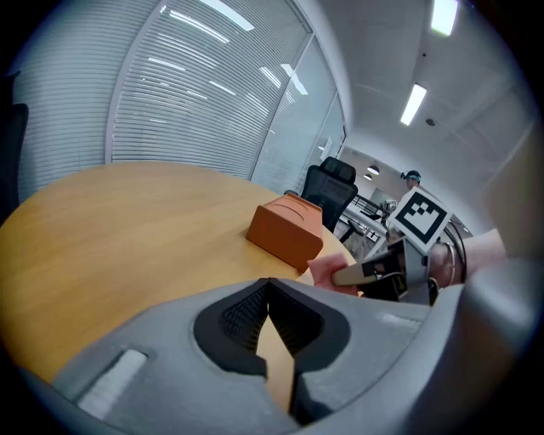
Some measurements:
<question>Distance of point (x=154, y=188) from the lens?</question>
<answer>0.30m</answer>
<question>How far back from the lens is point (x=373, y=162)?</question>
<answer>2.97m</answer>
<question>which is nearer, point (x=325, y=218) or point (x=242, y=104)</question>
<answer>Point (x=242, y=104)</answer>
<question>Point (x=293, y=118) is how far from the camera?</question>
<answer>1.20m</answer>
